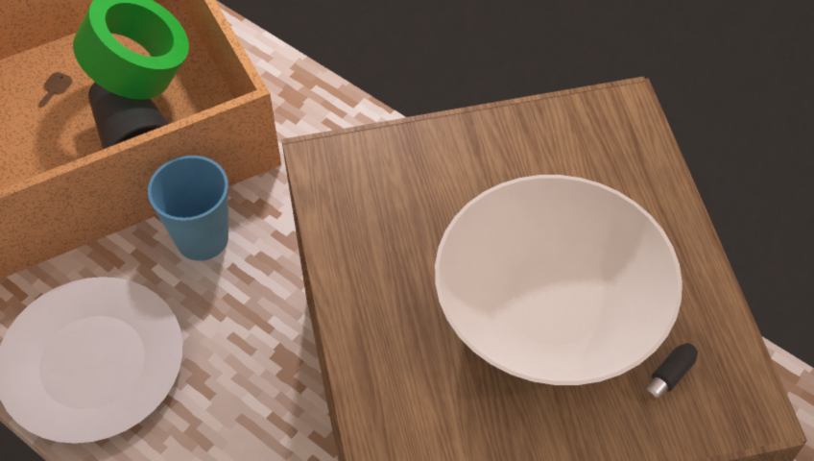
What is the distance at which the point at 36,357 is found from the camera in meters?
1.131

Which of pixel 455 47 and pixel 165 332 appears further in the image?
pixel 455 47

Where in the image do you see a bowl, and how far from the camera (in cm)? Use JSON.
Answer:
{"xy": [558, 279], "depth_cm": 87.1}

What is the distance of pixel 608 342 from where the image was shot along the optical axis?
0.838 metres

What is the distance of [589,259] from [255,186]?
483 millimetres

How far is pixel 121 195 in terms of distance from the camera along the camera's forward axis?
1.178 meters

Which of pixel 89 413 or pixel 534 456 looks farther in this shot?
pixel 89 413

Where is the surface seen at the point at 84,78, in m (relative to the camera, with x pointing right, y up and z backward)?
(-0.371, 0.175, -1.334)

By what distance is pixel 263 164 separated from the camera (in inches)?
49.24

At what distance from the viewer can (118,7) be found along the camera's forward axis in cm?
123.1

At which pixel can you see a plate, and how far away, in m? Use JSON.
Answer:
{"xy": [89, 359], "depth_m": 1.131}

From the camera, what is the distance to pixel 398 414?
0.816 meters

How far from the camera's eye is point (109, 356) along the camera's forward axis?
3.717 ft

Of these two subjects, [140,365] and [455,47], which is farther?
[455,47]

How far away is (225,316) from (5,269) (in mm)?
232

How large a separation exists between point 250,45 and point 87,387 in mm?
462

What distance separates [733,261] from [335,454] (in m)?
1.225

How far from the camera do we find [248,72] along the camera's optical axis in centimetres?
118.2

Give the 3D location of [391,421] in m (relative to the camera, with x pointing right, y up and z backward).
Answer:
(-0.011, -0.134, -0.813)
